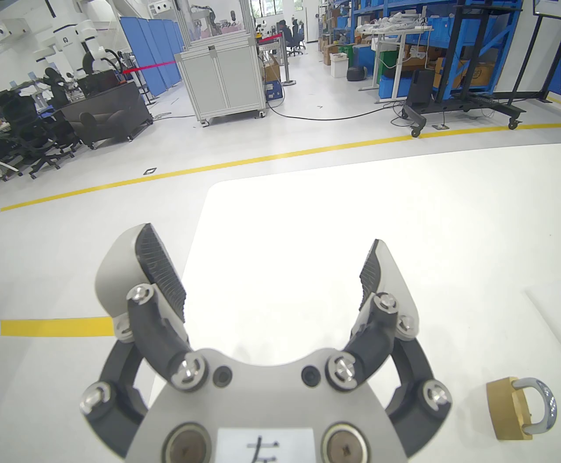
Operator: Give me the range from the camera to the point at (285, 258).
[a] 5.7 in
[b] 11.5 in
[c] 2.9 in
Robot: b
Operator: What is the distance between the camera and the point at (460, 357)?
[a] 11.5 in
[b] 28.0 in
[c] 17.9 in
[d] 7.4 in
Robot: d
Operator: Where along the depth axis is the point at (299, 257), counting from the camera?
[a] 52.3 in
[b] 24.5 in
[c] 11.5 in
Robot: c
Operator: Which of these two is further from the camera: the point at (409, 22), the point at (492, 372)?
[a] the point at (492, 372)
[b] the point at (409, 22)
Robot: b
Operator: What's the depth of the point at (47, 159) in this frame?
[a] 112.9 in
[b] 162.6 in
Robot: a
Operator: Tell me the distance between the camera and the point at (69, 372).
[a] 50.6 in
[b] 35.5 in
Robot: b
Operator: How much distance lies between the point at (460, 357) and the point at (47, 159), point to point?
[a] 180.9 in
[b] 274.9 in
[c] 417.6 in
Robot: a
